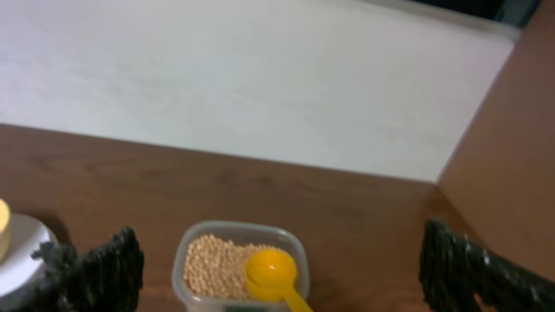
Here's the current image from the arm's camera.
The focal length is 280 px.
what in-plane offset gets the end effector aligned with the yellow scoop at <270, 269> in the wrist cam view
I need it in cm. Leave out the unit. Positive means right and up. (-0.6, -21.4)
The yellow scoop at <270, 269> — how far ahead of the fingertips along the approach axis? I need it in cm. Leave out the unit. 19.5
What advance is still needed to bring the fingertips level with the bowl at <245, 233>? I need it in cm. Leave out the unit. 24.0
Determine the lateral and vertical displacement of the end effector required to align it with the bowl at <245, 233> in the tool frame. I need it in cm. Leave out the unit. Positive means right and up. (-4.2, -19.3)
